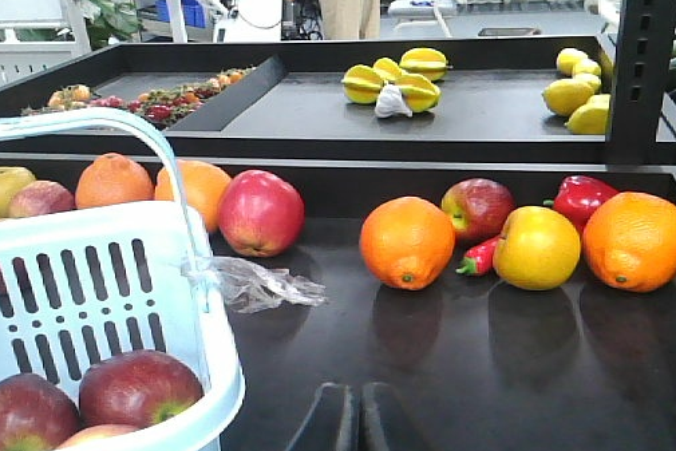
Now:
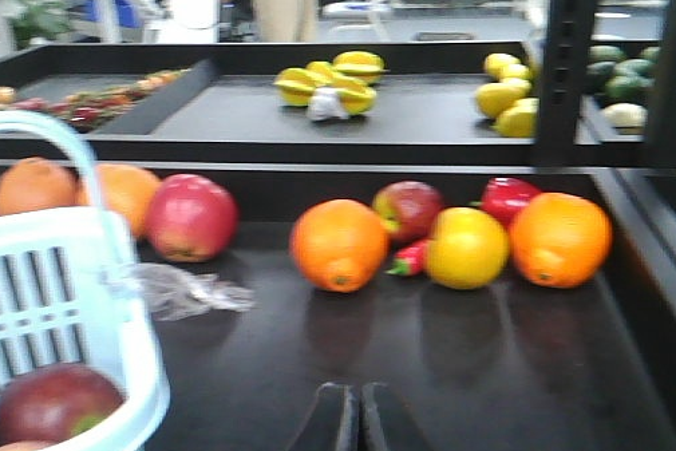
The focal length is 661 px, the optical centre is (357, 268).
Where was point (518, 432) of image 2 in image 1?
[593, 438]
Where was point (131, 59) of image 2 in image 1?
[201, 58]
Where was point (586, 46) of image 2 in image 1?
[669, 39]
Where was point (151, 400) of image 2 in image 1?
[231, 391]
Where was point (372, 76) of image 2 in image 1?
[437, 73]
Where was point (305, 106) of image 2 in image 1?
[371, 103]
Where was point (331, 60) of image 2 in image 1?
[396, 57]
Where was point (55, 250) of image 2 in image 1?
[134, 243]
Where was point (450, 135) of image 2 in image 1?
[519, 132]
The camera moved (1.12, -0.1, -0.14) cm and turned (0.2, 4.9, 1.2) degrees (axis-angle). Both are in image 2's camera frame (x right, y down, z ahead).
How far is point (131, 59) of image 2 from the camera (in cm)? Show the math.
In image 1: (201, 58)
Lens distortion: small
With the camera's turn undone = (201, 58) rotated by (-0.2, -4.9, -1.2) degrees = (136, 59)
Parallax in x = 136 − 131 = 5 px, too small to triangulate
Estimated depth ≈ 158.2 cm
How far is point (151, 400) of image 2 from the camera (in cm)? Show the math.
In image 1: (231, 391)
Lens distortion: small
With the camera's turn undone = (231, 391) rotated by (-0.2, -4.9, -1.2) degrees = (174, 399)
Parallax in x = 174 − 151 = 23 px
Pixels from centre = 174 − 357 = -183 px
Depth = (focal length × move right − pixels from centre × move ahead) ÷ parallax = (661 × 1.12 − (-183) × (-0.14)) ÷ 23 = (740.32 − 25.62) ÷ 23 = 714.7 ÷ 23 = 31.1 cm
